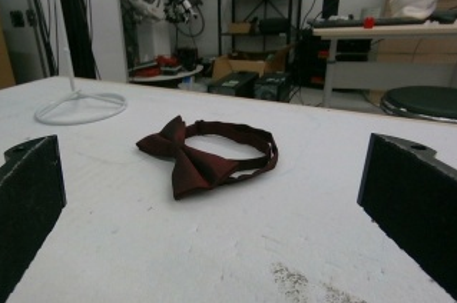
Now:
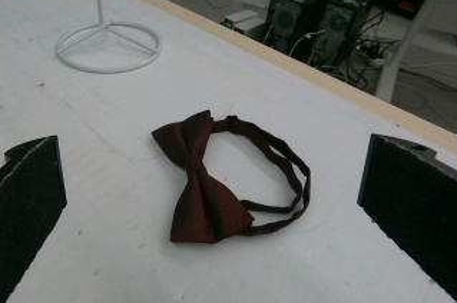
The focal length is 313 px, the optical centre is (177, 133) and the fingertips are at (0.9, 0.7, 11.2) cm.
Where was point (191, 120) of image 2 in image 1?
[167, 127]
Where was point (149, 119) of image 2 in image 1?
[131, 140]
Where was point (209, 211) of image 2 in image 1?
[201, 170]
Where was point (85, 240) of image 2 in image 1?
[97, 216]
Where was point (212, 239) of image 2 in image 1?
[209, 185]
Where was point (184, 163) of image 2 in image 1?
[169, 151]
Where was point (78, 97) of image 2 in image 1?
[63, 140]
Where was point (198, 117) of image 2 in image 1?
[172, 123]
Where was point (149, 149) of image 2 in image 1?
[137, 156]
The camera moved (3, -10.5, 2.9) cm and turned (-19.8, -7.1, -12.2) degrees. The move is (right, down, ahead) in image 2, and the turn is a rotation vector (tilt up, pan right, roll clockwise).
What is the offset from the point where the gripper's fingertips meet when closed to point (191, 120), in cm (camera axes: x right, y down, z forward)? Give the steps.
In image 1: (167, 127)
Lens distortion: small
Corrected for the turn = (167, 127) rotated by (19.8, 7.1, 12.2) degrees = (220, 16)
Shift in y = 16 - 120 = -104 px
Pixels from centre = 16 - 133 = -117 px
Depth = (focal length * move down - pixels from centre * move ahead) / shift = (313 * (-10.5) - (-117) * 2.9) / (-104) = (-3286.5 - (-339.3)) / (-104) = -2947.2 / (-104) = 28.3 cm
Right of the camera = (x - centre x) * depth / focal length = (191 - 177) * 28.3 / 313 = 1.3 cm
Down from the camera = (y - centre y) * depth / focal length = (120 - 133) * 28.3 / 313 = -1.2 cm
Offset = (right, down, depth) - fingertips = (1.3, -1.2, 28.3) - (0.9, 0.7, 11.2) = (0.4, -1.9, 17.1) cm
Would closing now pinch that exact spot? no
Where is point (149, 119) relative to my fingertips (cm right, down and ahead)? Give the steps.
In image 1: (131, 140)
Lens distortion: small
Corrected for the turn = (131, 140) rotated by (19.8, 7.1, 12.2) degrees = (180, 23)
Shift in y = 23 - 119 = -96 px
Pixels from centre = 23 - 133 = -110 px
Depth = (focal length * move down - pixels from centre * move ahead) / shift = (313 * (-10.5) - (-110) * 2.9) / (-96) = (-3286.5 - (-319)) / (-96) = -2967.5 / (-96) = 30.9 cm
Right of the camera = (x - centre x) * depth / focal length = (149 - 177) * 30.9 / 313 = -2.8 cm
Down from the camera = (y - centre y) * depth / focal length = (119 - 133) * 30.9 / 313 = -1.4 cm
Offset = (right, down, depth) - fingertips = (-2.8, -1.4, 30.9) - (0.9, 0.7, 11.2) = (-3.7, -2.1, 19.7) cm
Would closing now pinch that exact spot? no
